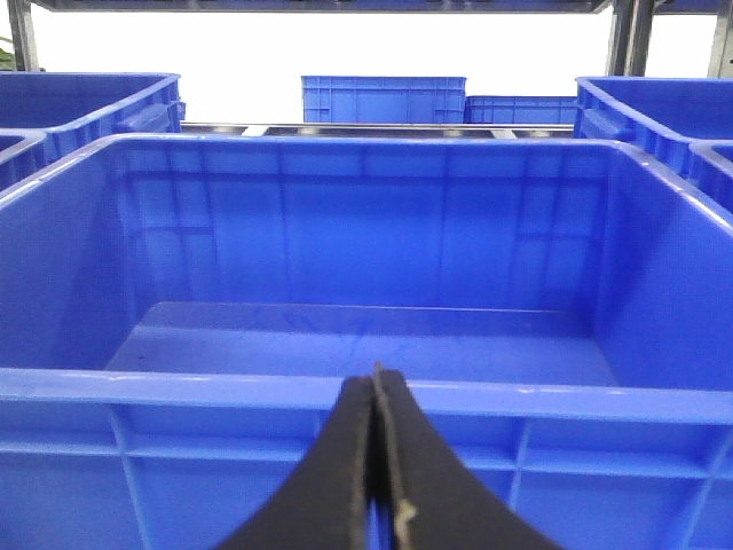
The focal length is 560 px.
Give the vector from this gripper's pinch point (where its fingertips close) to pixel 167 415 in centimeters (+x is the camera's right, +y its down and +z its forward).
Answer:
(-6.9, 2.0, 7.7)

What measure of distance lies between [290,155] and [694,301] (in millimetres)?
309

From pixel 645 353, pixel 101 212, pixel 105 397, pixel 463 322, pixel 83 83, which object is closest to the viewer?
pixel 105 397

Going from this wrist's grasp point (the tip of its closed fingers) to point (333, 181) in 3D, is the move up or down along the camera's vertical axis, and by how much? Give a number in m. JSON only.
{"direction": "up", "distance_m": 0.100}

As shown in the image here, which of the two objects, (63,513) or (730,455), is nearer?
(730,455)

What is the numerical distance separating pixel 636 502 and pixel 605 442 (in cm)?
3.3

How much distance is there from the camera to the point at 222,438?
0.653 ft

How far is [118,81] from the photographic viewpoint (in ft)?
2.534

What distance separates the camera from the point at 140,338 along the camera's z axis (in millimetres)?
487

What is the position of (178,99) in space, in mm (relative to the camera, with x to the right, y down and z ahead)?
(-246, -216, 755)

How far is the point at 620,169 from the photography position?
44.3 cm

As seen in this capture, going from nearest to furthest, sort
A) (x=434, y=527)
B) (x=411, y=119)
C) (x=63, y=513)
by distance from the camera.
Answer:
(x=434, y=527) → (x=63, y=513) → (x=411, y=119)

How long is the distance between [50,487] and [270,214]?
30.8 centimetres

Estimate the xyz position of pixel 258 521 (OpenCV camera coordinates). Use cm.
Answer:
(-1.2, 3.1, 6.7)

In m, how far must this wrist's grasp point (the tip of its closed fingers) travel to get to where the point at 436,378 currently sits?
0.337

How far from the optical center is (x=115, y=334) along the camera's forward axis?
1.530 ft

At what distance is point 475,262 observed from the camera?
0.507 m

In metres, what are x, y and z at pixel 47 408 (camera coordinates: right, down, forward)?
(-0.107, 0.050, 0.194)

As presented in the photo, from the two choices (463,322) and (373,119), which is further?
(373,119)

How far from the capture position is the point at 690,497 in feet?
0.662

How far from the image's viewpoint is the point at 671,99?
0.763 metres

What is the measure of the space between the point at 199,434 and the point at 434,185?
32.6 centimetres

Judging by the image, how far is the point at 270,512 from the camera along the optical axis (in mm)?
69

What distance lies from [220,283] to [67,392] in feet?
1.124

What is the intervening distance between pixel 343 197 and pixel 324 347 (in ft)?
0.423

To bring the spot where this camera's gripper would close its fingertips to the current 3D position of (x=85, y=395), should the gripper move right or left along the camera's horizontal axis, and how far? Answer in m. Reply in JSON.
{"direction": "left", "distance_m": 0.093}

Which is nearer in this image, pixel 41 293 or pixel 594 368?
pixel 41 293
